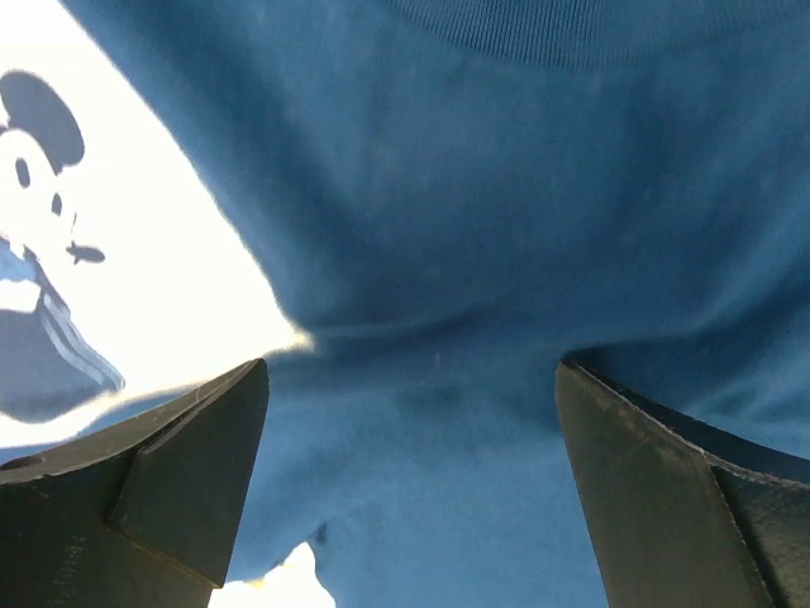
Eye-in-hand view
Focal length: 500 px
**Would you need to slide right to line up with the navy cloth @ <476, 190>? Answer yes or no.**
yes

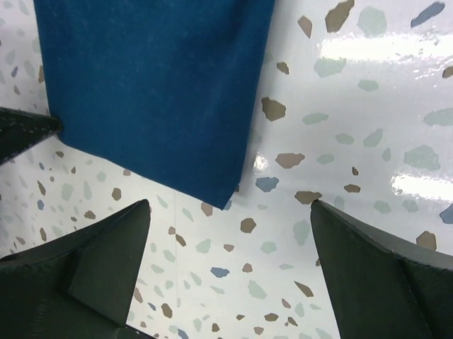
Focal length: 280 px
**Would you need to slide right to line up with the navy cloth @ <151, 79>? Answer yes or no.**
no

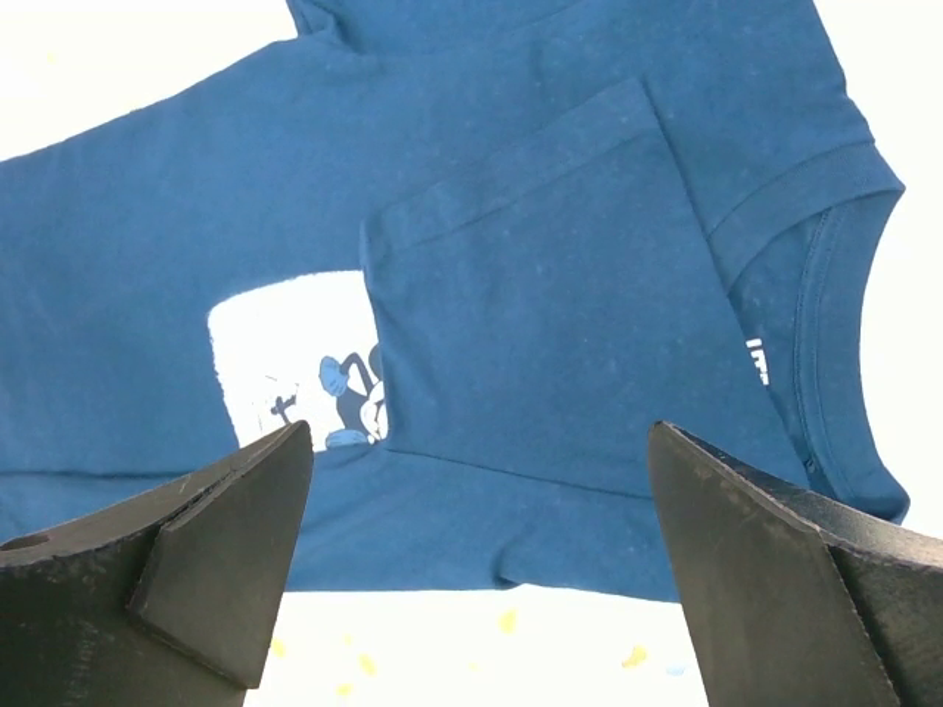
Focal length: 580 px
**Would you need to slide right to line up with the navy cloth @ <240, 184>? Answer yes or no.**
no

